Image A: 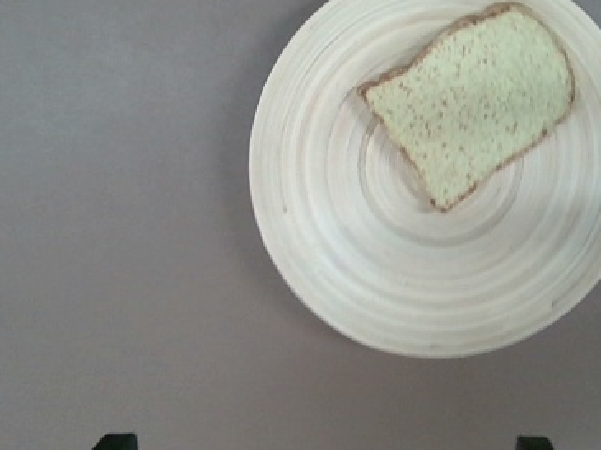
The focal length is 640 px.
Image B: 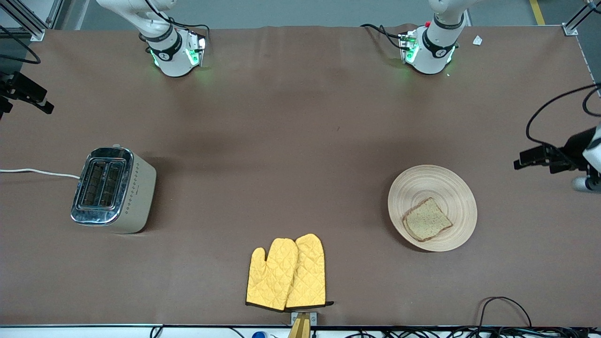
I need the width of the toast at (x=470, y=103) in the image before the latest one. 14.0 cm
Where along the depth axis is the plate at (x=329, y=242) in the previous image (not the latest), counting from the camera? 51.2 cm
